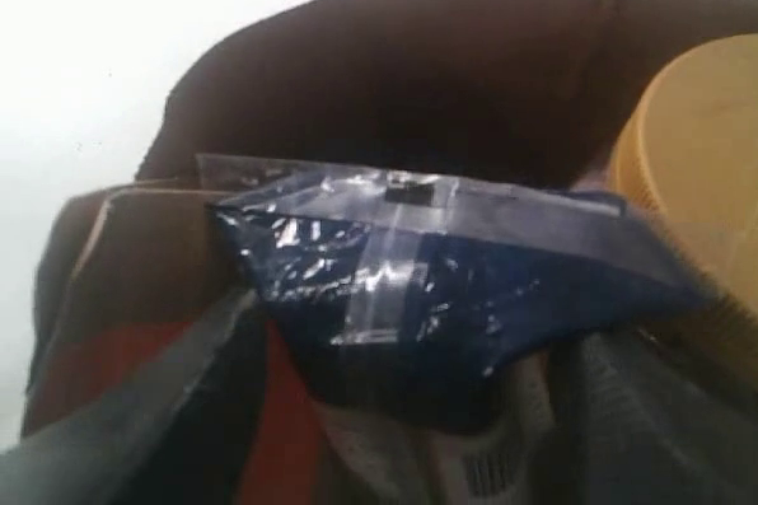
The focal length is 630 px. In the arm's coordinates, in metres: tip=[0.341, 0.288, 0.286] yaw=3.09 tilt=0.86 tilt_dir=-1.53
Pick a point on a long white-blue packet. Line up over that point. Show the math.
Long white-blue packet: pixel (420, 263)
Where the gripper would land: (414, 348)
Error right in the image ≈ 0.003 m
Error up in the image ≈ 0.008 m
Image right, in the arm's axes = (cos(yaw), sin(yaw)) = (cos(3.09), sin(3.09)) = (-0.999, 0.052)
Image up, in the arm's axes = (-sin(yaw), cos(yaw)) = (-0.052, -0.999)
Move = error right × image right + error up × image up = 0.003 × (-0.999, 0.052) + 0.008 × (-0.052, -0.999) = (-0.003, -0.008) m
New position = tip + move = (0.341, 0.288) + (-0.003, -0.008) = (0.338, 0.280) m
Distance to move = √((-0.003)² + (-0.008)²) = 0.009 m
Lined up already (within 0.02 m)? 0.009 < 0.02, so yes
